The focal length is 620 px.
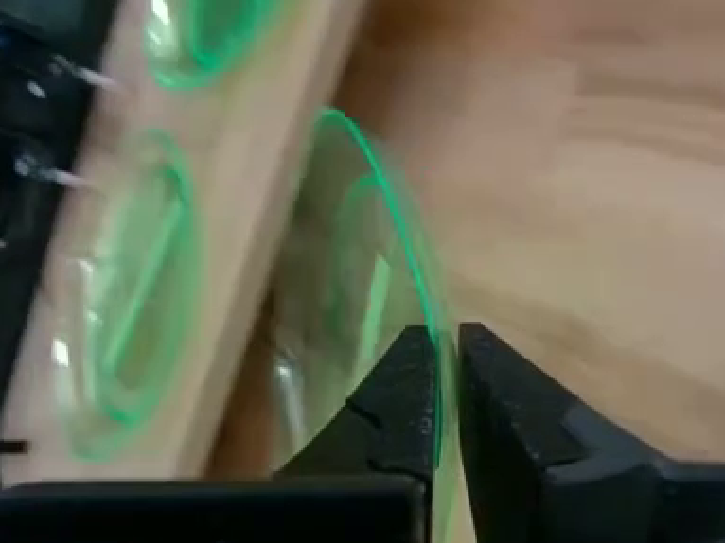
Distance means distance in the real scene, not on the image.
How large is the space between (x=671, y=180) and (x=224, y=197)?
165mm

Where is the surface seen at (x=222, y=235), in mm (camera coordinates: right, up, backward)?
(-55, 14, -245)

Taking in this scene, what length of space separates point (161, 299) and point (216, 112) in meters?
0.087

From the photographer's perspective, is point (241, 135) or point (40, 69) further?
point (40, 69)

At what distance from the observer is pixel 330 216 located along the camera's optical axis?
27.2 centimetres

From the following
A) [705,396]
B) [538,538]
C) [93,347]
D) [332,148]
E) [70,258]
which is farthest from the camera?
[70,258]

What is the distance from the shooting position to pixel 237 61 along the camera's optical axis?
0.855 ft

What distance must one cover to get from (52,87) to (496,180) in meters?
0.585

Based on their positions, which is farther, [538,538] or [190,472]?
[190,472]

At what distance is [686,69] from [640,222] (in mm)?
43

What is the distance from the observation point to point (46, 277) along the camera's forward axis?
647 millimetres

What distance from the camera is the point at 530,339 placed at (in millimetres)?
182

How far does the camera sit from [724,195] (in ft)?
0.479

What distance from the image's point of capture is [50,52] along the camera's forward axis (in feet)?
2.145

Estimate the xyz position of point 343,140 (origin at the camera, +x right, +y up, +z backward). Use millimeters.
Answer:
(-8, 59, -274)

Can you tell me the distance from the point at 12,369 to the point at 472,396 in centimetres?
72.8

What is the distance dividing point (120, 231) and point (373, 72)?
0.536 ft

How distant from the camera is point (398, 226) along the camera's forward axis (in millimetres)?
237

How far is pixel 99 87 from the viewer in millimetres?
629

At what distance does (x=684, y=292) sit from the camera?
0.150 m

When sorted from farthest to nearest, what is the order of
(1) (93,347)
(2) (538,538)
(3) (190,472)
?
(1) (93,347), (3) (190,472), (2) (538,538)

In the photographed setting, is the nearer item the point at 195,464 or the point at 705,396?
the point at 705,396

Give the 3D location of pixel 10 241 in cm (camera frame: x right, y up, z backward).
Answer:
(-36.9, 3.2, -65.7)
